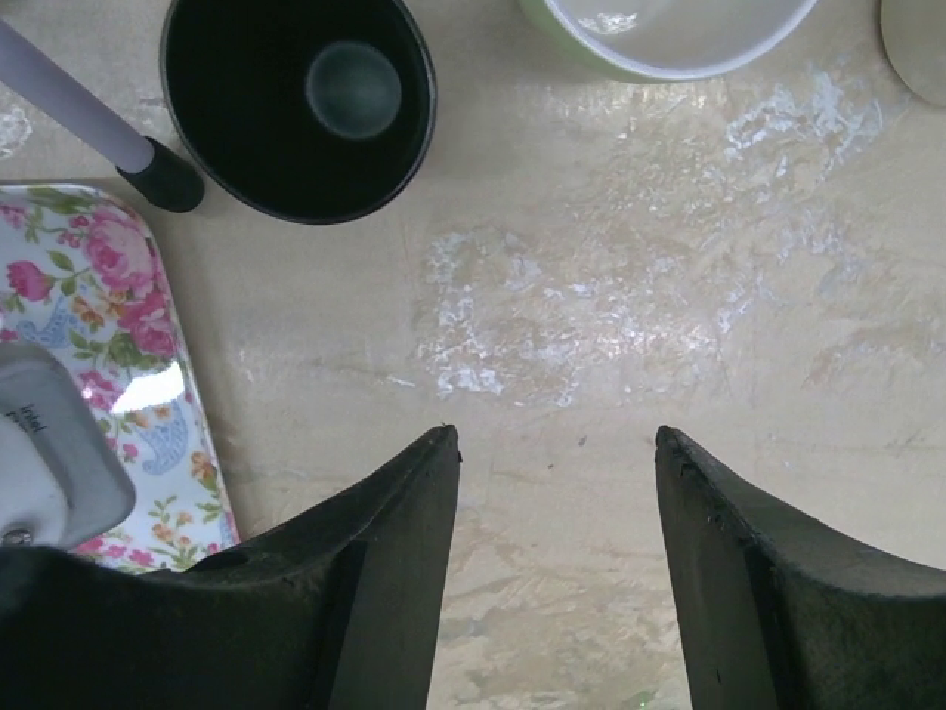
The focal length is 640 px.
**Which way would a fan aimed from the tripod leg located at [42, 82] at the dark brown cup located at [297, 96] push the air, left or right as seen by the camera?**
right

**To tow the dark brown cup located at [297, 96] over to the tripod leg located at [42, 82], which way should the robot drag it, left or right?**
left

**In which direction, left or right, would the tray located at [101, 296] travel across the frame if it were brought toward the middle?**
right

